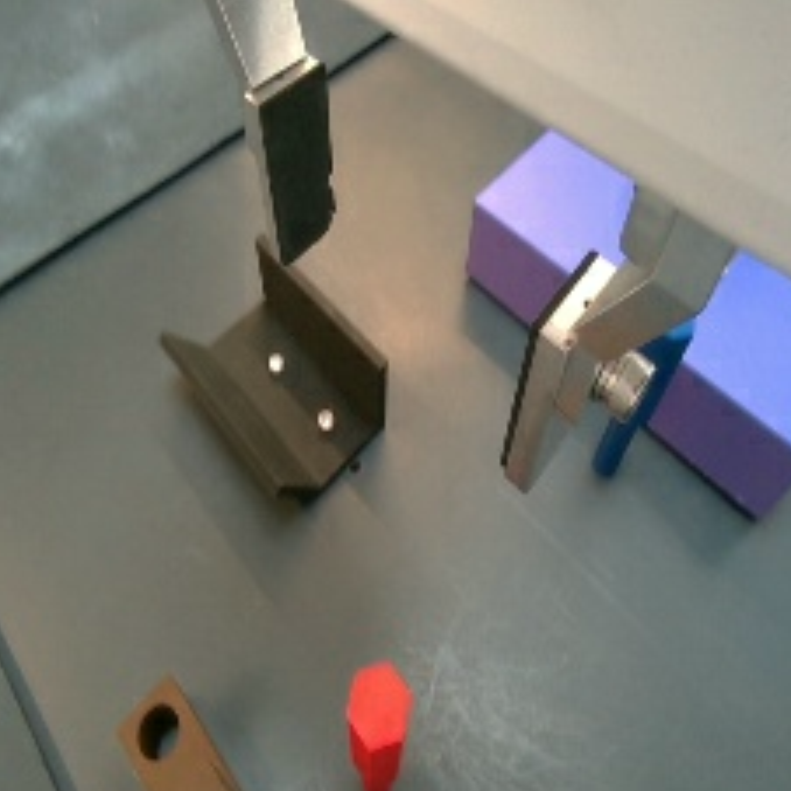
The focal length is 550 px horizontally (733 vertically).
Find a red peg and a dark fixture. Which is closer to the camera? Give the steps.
Red peg: pixel (376, 726), depth ≈ 18.4 cm
Dark fixture: pixel (281, 390), depth ≈ 36.4 cm
Compare the depths: 18.4 < 36.4
Closer to the camera: red peg
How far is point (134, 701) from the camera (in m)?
0.29
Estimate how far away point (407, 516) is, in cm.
33.3
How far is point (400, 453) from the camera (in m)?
0.35
